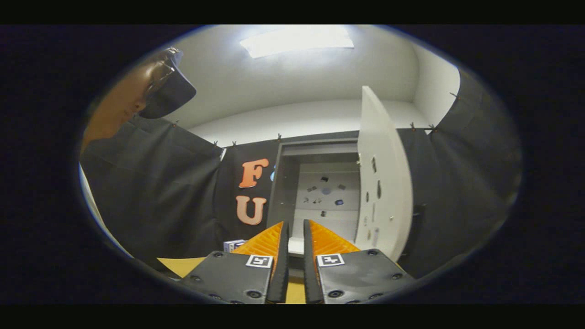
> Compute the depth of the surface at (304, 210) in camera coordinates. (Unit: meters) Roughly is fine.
Its depth is about 0.91 meters.
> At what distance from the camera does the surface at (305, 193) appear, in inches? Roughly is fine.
That's 38 inches.
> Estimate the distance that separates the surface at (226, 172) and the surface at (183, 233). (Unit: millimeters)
roughly 815 millimeters
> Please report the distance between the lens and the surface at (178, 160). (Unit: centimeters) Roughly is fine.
The camera is 96 centimeters from the surface at (178, 160).
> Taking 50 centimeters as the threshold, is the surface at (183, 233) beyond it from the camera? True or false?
True
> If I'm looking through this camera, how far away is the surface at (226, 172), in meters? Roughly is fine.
The depth is 1.40 meters.
